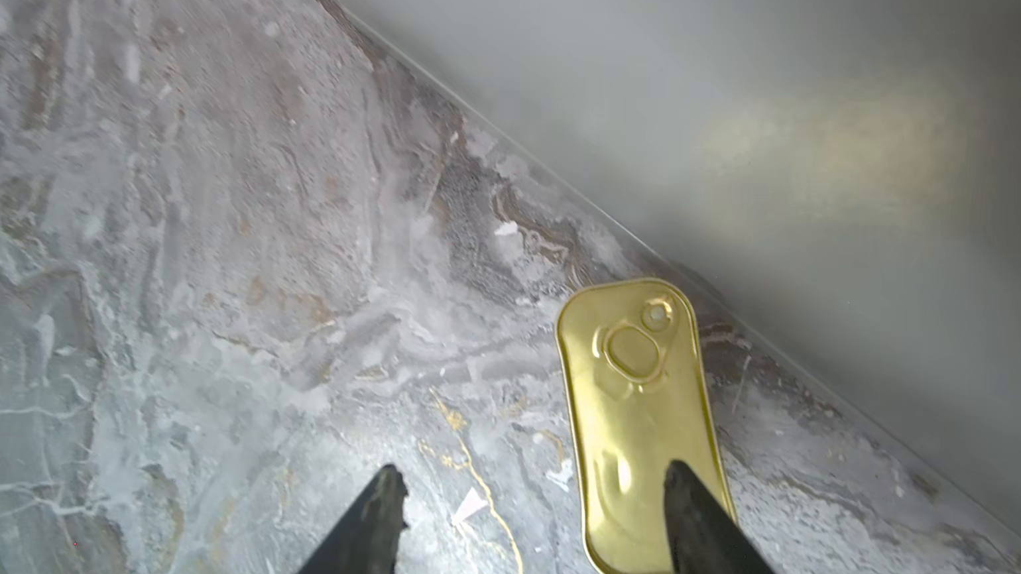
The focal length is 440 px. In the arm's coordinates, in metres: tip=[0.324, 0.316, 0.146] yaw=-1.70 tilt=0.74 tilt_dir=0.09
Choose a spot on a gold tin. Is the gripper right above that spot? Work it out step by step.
Gold tin: at (626, 325)
Going straight down, the gripper lands at: (568, 427)
Error right in the image ≈ 0.025 m
Error up in the image ≈ 0.035 m
Image right, in the arm's axes = (cos(yaw), sin(yaw)) = (cos(-1.70), sin(-1.70)) = (-0.129, -0.992)
Image up, in the arm's axes = (-sin(yaw), cos(yaw)) = (0.992, -0.129)
Move = error right × image right + error up × image up = 0.025 × (-0.129, -0.992) + 0.035 × (0.992, -0.129) = (0.031, -0.029) m
New position = tip + move = (0.324, 0.316) + (0.031, -0.029) = (0.355, 0.287) m
Length of the move = √(0.031² + (-0.029)²) = 0.042 m
Lined up (within 0.02 m)? 0.042 ≥ 0.02, so no
